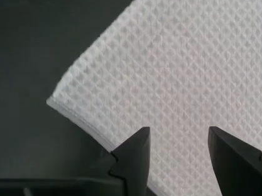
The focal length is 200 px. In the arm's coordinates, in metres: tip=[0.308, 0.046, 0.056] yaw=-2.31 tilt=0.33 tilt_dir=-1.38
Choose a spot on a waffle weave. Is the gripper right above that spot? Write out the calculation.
Waffle weave: at (210, 68)
Spot straight below the gripper: (159, 118)
Gap right in the picture ≈ 0.044 m
Gap up in the picture ≈ 0.042 m
Picture right, in the arm's axes = (cos(yaw), sin(yaw)) = (cos(-2.31), sin(-2.31)) = (-0.674, -0.739)
Picture up, in the arm's axes = (-sin(yaw), cos(yaw)) = (0.739, -0.674)
Move = gap right * picture right + gap up * picture up = 0.044 * (-0.674, -0.739) + 0.042 * (0.739, -0.674) = (0.001, -0.061) m
New position = tip + move = (0.308, 0.046) + (0.001, -0.061) = (0.309, -0.015) m
Distance to move = sqrt(0.001^2 + (-0.061)^2) = 0.061 m
Lined up (within 0.02 m)? 0.061 >= 0.02, so no
